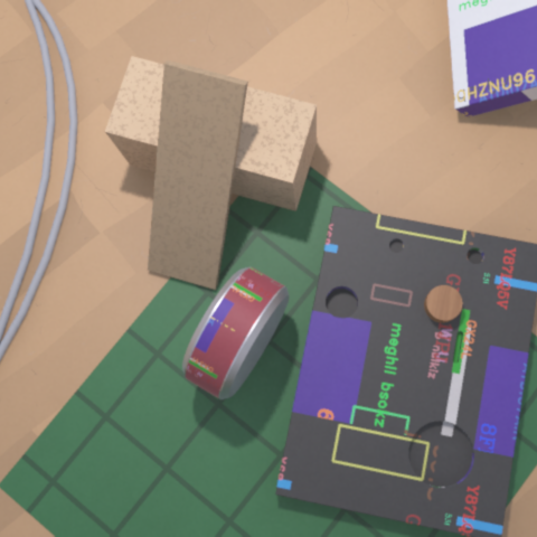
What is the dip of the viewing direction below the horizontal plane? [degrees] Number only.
79
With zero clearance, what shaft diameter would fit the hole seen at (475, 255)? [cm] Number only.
1.2
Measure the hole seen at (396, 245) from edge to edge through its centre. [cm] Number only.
1.0
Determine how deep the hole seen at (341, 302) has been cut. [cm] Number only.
1.0
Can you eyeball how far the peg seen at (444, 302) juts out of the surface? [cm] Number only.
1.3
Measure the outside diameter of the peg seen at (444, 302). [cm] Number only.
2.4
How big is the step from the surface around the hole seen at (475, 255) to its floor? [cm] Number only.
0.8
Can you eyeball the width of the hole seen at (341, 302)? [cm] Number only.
2.3
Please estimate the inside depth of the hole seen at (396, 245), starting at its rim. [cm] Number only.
0.5
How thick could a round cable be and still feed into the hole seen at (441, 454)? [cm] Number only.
4.4
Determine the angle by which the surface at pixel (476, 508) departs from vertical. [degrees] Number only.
90
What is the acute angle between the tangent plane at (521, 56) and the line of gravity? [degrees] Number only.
55
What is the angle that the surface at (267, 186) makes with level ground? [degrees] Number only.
90
